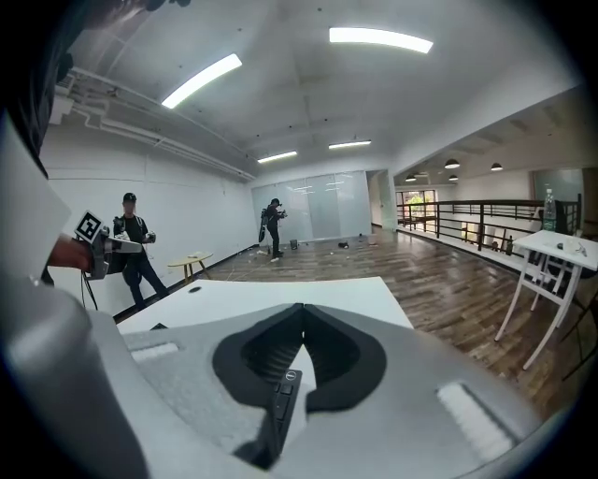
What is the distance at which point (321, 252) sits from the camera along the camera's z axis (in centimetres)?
355.6

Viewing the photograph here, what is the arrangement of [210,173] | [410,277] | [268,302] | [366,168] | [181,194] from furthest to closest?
1. [366,168]
2. [210,173]
3. [181,194]
4. [410,277]
5. [268,302]

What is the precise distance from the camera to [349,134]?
3987 mm

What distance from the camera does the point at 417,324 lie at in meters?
0.917

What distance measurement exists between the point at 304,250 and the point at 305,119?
3715 millimetres

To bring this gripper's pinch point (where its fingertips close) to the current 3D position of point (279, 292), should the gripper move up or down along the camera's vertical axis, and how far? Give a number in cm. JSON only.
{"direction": "down", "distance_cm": 13.3}

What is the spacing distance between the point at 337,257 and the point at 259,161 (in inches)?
137.84

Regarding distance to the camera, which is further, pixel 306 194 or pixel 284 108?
pixel 306 194

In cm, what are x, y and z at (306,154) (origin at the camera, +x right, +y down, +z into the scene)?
(3.6, -304.6, 469.8)

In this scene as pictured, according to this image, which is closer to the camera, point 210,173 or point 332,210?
point 210,173

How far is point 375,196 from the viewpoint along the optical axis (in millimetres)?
5762

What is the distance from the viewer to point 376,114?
9.926 feet

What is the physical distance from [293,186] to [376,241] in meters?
3.342

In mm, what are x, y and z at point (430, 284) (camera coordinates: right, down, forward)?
(1538, 565, 1363)

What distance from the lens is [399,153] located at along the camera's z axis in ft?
11.972

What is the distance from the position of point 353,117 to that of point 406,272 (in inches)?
167.64

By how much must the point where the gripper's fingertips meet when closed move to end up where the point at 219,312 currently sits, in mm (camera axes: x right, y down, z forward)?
(-256, 174, 261)

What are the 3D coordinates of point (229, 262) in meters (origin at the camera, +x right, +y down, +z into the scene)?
(-2.079, 0.648, 3.602)

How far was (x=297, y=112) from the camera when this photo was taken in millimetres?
2930

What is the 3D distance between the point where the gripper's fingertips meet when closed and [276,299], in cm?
35.6

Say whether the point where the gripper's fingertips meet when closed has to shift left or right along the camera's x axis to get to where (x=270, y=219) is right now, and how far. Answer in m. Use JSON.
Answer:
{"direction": "left", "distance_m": 0.868}

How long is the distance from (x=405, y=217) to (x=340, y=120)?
14.052 feet

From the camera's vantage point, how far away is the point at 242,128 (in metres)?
3.138

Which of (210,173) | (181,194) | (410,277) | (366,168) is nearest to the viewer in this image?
(410,277)

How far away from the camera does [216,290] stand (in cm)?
52.0

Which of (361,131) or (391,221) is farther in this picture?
(391,221)

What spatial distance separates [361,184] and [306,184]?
1.924 meters
